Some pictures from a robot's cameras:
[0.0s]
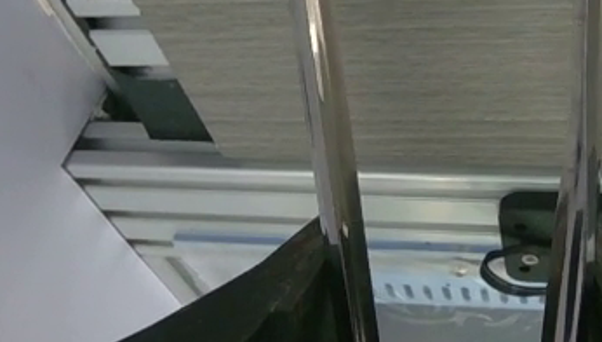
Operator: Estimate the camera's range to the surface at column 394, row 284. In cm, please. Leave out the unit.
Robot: 43.2
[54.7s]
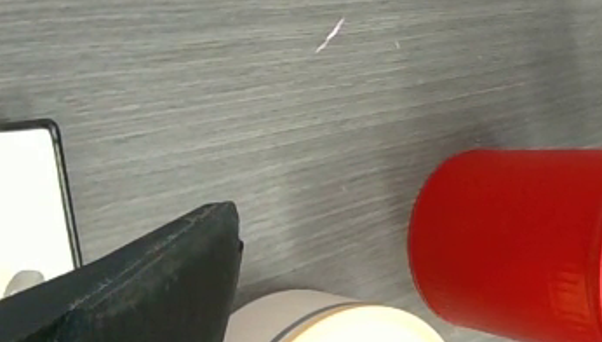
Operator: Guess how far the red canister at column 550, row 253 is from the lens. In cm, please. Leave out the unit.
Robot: 32.7
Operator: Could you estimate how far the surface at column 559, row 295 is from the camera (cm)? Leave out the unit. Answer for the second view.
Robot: 32.3
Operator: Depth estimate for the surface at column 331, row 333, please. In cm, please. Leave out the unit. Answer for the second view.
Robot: 31.4
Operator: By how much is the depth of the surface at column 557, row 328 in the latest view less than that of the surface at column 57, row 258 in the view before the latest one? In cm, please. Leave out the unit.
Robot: 8.4
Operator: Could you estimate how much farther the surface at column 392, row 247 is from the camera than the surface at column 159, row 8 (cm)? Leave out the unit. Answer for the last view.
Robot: 6.1
